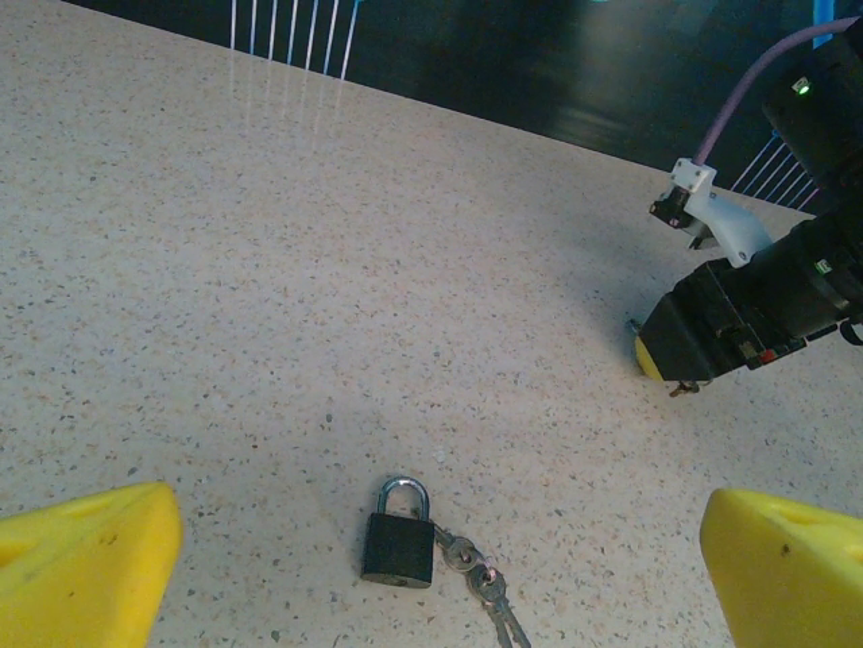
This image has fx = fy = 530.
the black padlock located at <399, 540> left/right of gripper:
Left.
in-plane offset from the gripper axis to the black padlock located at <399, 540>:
Left: 0.018 metres / down: 0.126 metres.
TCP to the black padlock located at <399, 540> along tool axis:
0.101 metres.
